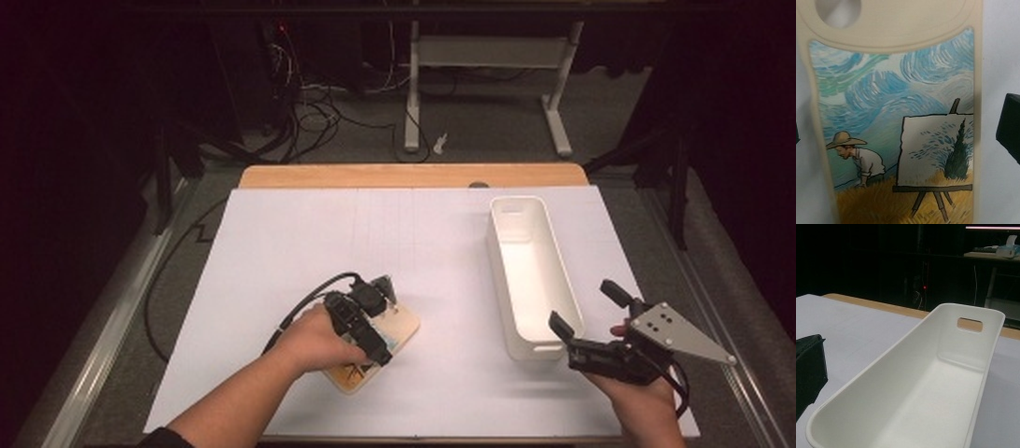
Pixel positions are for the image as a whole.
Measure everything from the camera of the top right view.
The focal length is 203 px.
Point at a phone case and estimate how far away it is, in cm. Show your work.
Location: (890, 116)
Edge pixels: (813, 112), (980, 112)
Apparent size = 980 - 813 = 167 px
Real size: about 8.2 cm
Distance = focal length * real size / apparent size = 203 * 8.2 / 167 = 10.0 cm
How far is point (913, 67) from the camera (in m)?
0.090
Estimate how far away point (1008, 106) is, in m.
0.082
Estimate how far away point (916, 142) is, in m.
0.098
